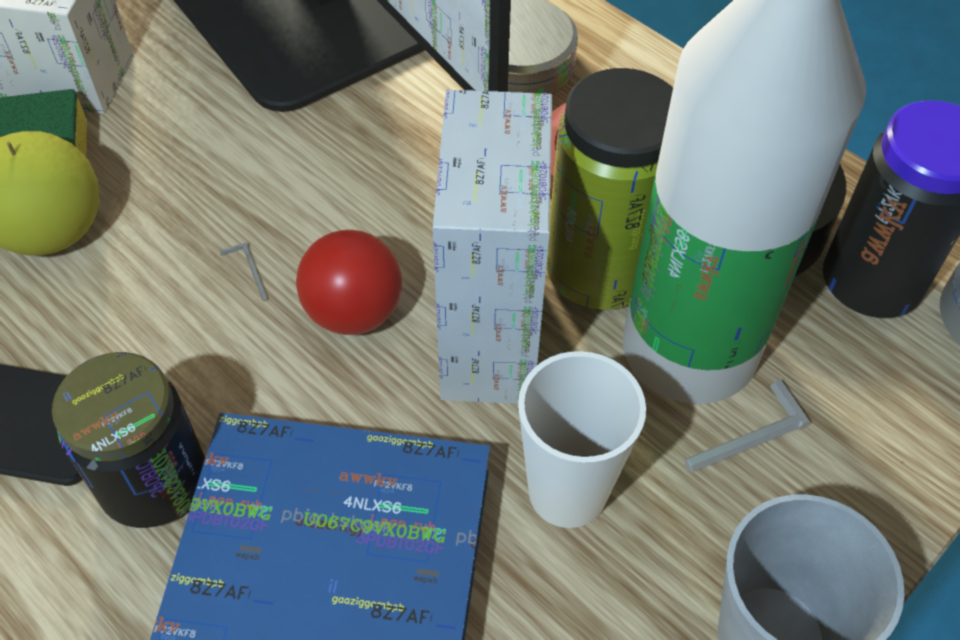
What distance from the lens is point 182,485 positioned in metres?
0.62

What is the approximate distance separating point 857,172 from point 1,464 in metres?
0.61

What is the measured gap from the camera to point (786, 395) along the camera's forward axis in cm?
68.5

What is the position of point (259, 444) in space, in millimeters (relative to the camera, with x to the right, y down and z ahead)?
(-127, 72, 636)

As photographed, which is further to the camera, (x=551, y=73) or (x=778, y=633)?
(x=551, y=73)

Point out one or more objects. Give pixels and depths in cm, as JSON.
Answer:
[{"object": "hex key", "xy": [756, 435], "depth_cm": 66.9}, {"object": "cup", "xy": [580, 424], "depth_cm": 63.6}]

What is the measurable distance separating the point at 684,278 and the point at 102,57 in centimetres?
47.4

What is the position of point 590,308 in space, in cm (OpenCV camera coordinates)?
(7.3, -0.8, 73.1)

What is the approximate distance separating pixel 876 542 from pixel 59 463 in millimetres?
458

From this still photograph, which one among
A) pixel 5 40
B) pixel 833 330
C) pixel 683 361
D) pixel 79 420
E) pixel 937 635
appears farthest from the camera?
pixel 937 635

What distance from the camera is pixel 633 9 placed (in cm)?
206.7

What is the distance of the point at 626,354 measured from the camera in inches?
27.82

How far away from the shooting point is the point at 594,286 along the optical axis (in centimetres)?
70.4

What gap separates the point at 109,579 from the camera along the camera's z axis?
24.56 inches

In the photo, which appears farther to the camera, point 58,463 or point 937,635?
point 937,635

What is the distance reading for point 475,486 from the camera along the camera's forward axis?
62.2 cm

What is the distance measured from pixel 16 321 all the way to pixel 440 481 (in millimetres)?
310

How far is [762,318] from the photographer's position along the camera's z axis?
0.62 m
